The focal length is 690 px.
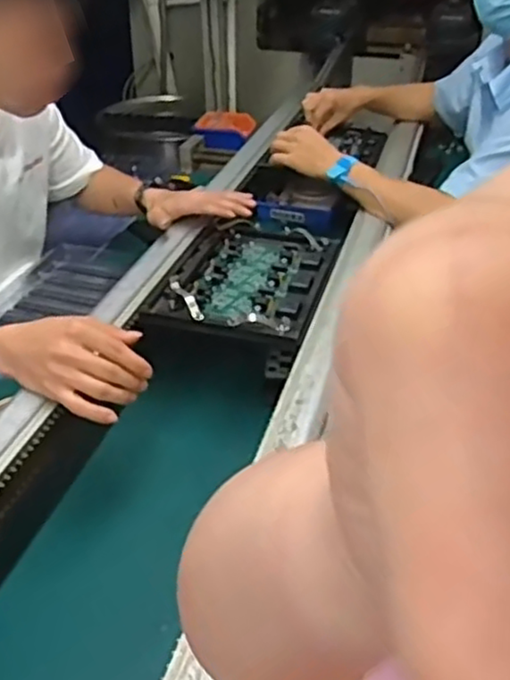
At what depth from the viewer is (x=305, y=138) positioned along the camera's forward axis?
1034 millimetres

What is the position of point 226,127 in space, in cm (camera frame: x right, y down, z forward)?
(-6.0, -44.6, 140.5)

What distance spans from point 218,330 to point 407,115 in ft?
2.35

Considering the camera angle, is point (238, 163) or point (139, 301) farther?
point (238, 163)

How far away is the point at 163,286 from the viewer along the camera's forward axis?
0.83 metres

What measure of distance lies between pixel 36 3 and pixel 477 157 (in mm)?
582

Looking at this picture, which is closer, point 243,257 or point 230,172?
point 243,257

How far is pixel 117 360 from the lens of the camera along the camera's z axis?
2.234ft

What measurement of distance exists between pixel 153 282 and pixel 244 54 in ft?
3.68

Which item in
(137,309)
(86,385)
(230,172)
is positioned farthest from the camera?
(230,172)

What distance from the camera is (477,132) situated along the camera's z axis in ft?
3.59

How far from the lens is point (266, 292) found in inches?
32.99

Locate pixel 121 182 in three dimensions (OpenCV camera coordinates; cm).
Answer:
(-20.9, -24.6, 105.3)

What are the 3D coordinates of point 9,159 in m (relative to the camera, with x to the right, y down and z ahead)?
(-0.344, -0.253, 0.943)

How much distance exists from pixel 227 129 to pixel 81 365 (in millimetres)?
859

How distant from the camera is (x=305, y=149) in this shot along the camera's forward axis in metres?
1.02

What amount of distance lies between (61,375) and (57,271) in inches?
16.40

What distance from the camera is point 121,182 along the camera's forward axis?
1053mm

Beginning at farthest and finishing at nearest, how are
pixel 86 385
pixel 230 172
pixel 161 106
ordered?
pixel 161 106, pixel 230 172, pixel 86 385

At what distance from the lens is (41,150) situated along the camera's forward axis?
1.01m

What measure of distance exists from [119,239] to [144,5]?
3.181 ft

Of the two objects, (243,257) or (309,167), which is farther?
(309,167)

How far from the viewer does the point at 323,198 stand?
1162 mm
